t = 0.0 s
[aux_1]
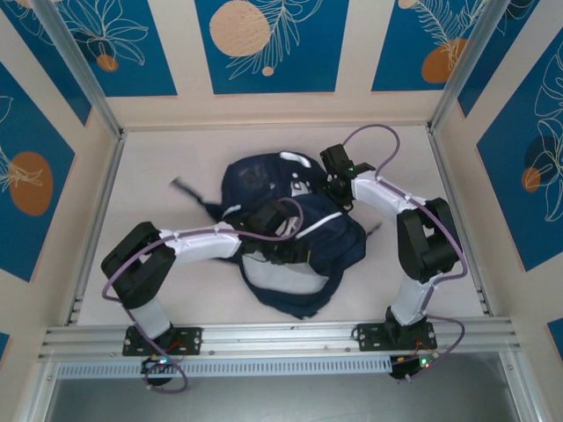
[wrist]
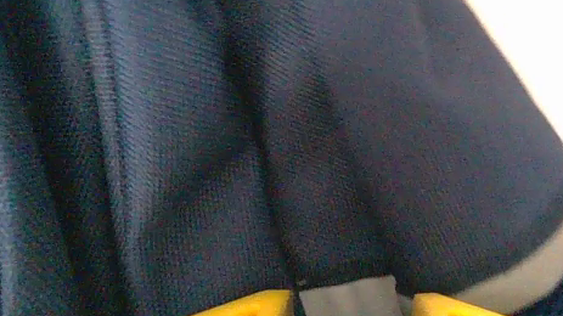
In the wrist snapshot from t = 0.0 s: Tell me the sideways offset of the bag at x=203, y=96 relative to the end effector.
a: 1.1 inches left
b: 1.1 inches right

a

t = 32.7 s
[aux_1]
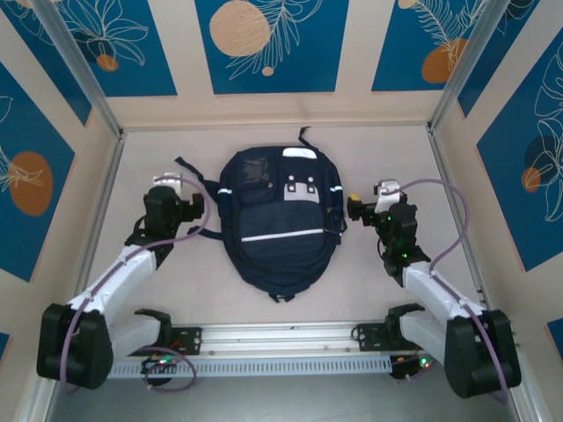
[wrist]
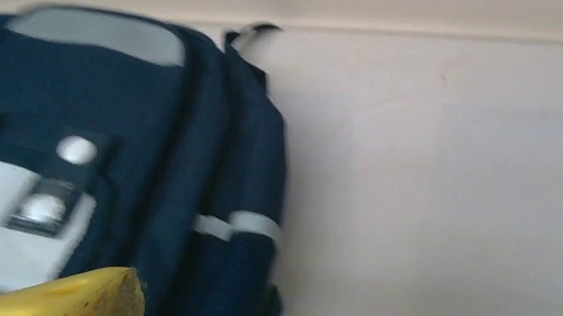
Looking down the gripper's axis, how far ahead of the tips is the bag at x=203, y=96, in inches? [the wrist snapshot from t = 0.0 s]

0.6 inches

